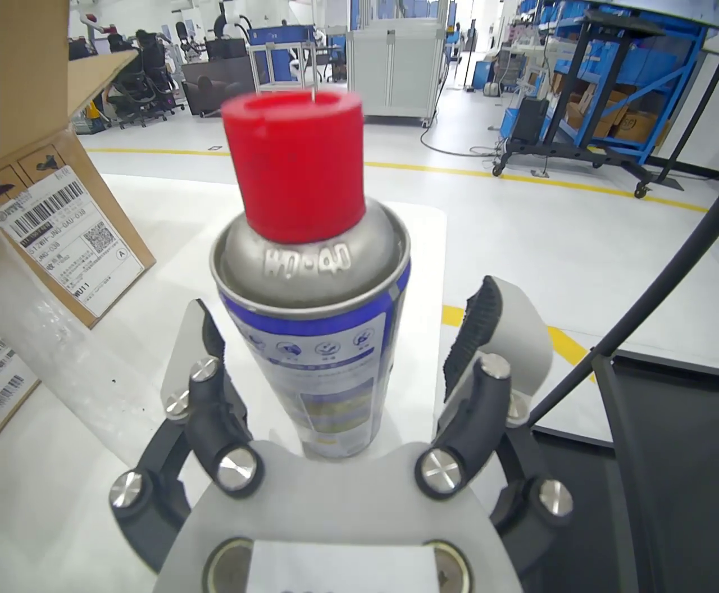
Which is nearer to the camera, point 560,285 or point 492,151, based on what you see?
point 560,285

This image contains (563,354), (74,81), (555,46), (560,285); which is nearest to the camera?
(74,81)

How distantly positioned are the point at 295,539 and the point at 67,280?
12.05 inches

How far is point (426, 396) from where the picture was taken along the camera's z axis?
20.3 cm

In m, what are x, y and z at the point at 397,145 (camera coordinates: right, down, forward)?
(0.429, -1.272, 2.426)

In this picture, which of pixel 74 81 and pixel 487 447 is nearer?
pixel 487 447

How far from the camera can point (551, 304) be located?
104.0 centimetres

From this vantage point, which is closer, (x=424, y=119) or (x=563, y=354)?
(x=563, y=354)

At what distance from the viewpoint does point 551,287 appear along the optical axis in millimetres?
1106

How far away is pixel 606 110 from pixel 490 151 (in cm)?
82.7

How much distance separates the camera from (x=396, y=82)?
2.615 m

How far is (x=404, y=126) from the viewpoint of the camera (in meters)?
2.864

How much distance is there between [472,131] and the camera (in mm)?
2648

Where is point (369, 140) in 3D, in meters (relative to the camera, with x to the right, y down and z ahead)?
(0.185, -1.385, 2.551)

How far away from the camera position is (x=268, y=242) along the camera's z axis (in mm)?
72

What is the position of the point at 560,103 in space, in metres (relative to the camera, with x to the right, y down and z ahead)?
(1.404, -1.202, 1.644)

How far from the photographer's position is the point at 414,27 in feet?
7.554

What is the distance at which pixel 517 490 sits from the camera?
0.214ft

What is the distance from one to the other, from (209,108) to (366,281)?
465.5 cm

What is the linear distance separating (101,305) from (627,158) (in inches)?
112.64

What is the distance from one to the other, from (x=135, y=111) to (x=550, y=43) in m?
4.666

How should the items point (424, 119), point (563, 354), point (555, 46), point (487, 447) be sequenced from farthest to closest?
point (424, 119) → point (555, 46) → point (563, 354) → point (487, 447)

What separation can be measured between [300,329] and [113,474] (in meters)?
0.211
